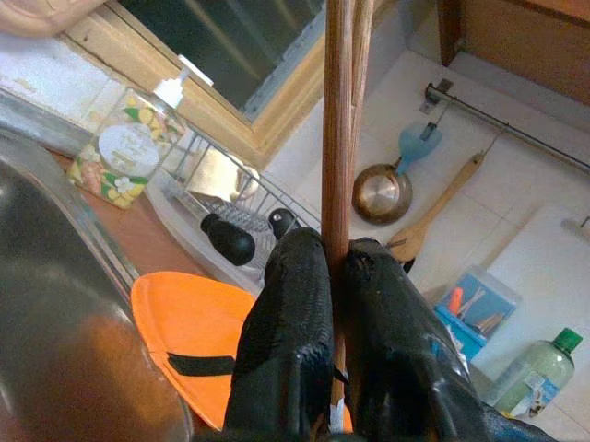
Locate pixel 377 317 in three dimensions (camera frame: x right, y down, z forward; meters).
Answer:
(0.014, 0.017, 0.066)

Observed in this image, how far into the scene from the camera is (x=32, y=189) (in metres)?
0.339

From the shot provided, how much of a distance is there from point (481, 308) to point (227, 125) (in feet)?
1.884

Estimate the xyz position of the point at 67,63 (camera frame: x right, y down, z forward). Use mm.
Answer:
(-270, -185, 434)

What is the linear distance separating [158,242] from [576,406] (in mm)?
764

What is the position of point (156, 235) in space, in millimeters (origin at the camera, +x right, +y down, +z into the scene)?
(-169, 17, 444)

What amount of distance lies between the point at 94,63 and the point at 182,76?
0.422 ft

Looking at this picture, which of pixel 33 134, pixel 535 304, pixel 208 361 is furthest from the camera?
pixel 535 304

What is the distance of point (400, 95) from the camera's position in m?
0.909

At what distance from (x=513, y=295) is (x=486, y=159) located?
0.305m

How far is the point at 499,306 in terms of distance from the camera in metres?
0.661

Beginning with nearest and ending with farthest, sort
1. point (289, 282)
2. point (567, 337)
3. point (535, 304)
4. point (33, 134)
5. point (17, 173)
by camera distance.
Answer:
1. point (289, 282)
2. point (17, 173)
3. point (33, 134)
4. point (567, 337)
5. point (535, 304)

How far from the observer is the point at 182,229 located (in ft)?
1.539

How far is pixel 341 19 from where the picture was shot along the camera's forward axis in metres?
0.079

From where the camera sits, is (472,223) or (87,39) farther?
(472,223)

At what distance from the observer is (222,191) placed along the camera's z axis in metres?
0.564

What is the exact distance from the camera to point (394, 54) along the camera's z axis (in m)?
0.908

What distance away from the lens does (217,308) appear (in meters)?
0.350

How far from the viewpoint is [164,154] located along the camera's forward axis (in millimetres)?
434

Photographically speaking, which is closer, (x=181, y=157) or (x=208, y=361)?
(x=208, y=361)

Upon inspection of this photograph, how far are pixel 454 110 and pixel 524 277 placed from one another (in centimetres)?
39.8

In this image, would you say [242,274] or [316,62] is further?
[316,62]

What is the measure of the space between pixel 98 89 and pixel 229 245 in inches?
10.42
